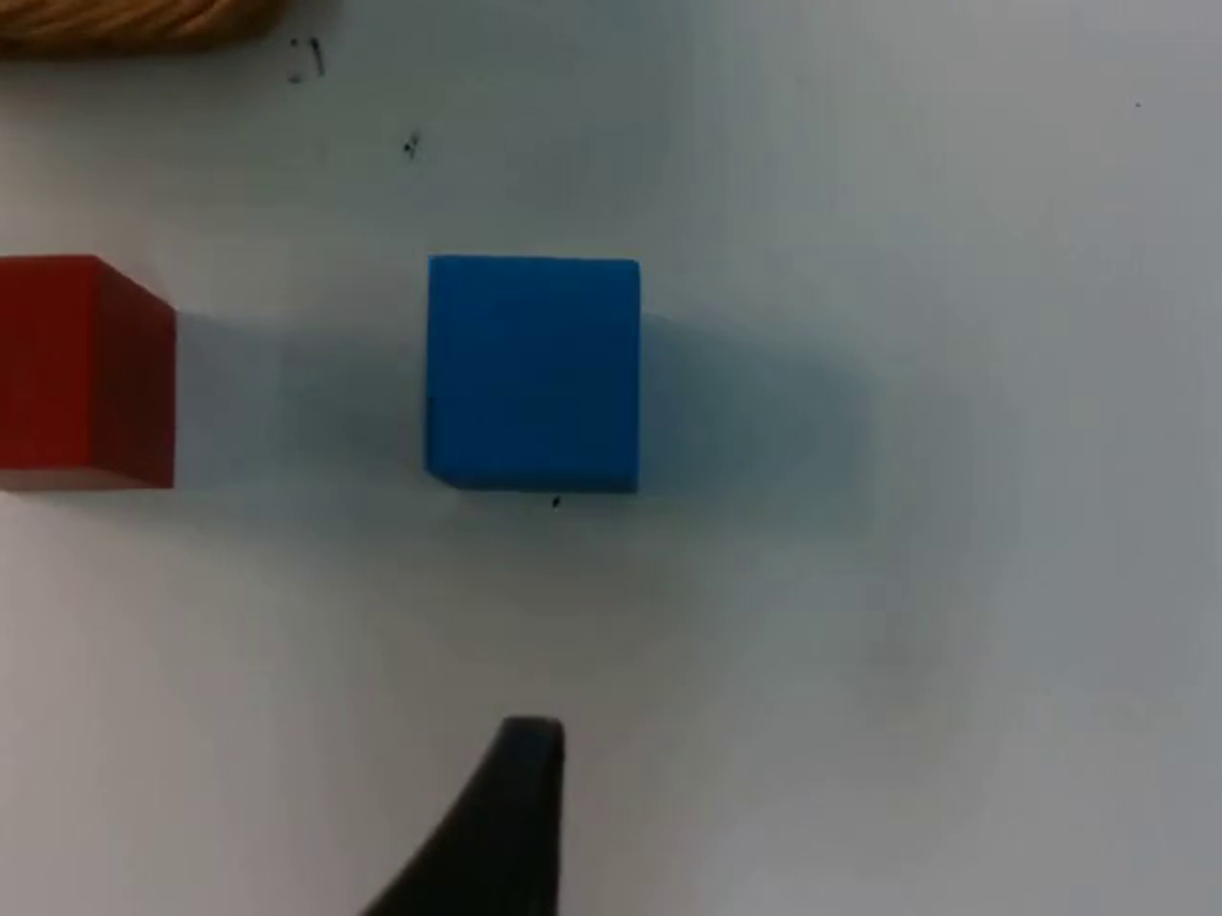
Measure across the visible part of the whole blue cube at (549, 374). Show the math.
Actual size ≈ 4.9 cm
Edge pixels: (427, 372), (641, 377)
Size in pixels = √((641 − 427)² + (377 − 372)²) = 214 px
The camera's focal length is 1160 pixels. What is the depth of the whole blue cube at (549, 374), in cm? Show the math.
Depth = focal length × actual size / size in pixels = 1160 × 4.9 / 214 = 26.6 cm
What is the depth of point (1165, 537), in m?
0.31
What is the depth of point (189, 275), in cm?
32.2
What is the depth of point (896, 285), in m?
0.32
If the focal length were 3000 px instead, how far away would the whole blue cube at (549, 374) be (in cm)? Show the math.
Depth = focal length × actual size / size in pixels = 3000 × 4.9 / 214 = 68.7 cm
